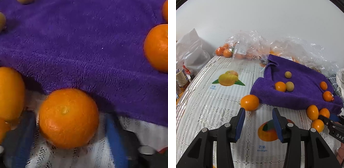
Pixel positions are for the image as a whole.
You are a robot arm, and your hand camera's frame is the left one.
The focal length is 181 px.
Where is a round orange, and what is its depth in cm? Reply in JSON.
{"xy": [69, 118], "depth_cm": 10.2}
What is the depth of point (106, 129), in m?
0.12
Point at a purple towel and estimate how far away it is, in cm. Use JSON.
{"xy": [91, 23], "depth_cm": 19.0}
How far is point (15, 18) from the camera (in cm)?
20.6
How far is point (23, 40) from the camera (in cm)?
18.1
